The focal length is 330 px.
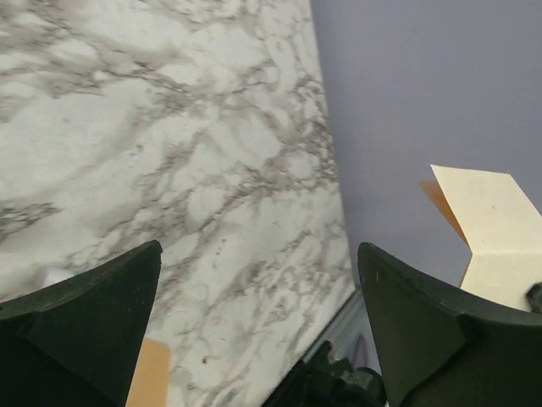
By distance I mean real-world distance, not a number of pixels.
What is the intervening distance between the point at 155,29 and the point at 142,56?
0.133 ft

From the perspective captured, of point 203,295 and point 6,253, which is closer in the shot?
point 6,253

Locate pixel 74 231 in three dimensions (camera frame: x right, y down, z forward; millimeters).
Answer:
(-186, 22, 307)

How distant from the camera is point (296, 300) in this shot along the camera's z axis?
0.605 m

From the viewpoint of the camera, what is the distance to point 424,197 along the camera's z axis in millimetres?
686

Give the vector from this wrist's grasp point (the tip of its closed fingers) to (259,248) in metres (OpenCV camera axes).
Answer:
(-0.016, 0.046, 0.373)

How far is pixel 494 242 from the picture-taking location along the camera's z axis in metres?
0.223

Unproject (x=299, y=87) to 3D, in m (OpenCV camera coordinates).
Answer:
(0.048, -0.225, 0.624)

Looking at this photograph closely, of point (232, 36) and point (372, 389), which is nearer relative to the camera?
point (232, 36)

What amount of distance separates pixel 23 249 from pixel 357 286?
0.706 m

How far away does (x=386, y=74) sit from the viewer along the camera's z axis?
65.6cm

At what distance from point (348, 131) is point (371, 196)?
0.156m

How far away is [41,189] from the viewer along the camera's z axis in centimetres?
28.6

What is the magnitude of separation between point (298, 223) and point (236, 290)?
18.9 centimetres

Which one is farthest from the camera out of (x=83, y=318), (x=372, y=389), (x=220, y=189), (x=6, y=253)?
(x=372, y=389)

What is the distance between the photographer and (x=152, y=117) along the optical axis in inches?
14.78

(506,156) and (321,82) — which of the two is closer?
(506,156)

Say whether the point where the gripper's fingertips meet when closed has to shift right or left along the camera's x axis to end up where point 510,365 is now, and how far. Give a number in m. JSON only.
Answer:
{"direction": "right", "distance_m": 0.046}

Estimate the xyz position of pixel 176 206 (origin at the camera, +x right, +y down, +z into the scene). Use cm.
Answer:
(-11.7, -0.1, 39.8)

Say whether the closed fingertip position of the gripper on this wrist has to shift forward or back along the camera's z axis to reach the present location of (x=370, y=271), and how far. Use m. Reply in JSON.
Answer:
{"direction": "back", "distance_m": 0.018}

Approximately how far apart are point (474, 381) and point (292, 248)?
1.745 feet

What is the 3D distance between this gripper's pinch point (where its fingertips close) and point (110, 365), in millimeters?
71

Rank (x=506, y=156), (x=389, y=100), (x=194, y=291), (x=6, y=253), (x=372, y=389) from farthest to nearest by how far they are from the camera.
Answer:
1. (x=389, y=100)
2. (x=506, y=156)
3. (x=372, y=389)
4. (x=194, y=291)
5. (x=6, y=253)

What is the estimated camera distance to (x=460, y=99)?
59.5 cm

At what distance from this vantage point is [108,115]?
0.334 metres

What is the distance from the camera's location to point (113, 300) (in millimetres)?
104

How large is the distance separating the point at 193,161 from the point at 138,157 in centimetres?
7.6
